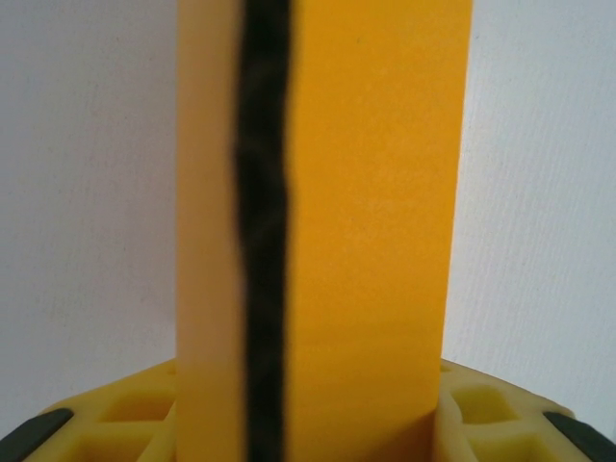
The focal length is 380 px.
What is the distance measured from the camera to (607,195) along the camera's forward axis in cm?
19.2

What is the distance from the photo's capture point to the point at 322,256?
5.4cm

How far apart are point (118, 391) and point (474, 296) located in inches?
6.39

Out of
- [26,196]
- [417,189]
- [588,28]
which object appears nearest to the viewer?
[417,189]

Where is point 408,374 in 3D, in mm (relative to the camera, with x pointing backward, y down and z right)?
(-61, 23, 17)

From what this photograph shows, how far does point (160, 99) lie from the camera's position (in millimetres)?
143

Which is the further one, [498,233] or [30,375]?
[498,233]

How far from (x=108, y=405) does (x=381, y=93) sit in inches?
2.66

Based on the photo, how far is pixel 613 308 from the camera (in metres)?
0.201

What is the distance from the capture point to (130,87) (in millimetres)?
141

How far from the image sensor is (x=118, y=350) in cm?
14.9

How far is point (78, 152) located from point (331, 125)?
12.5cm

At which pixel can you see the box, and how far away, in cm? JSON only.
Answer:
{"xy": [375, 212], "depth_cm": 5.5}

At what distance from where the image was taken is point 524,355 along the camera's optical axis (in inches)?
7.54

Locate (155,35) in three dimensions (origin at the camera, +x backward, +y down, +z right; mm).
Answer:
(-141, -74, -56)

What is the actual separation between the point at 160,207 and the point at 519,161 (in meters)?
0.164

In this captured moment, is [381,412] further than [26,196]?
No

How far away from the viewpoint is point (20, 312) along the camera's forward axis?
5.52 inches
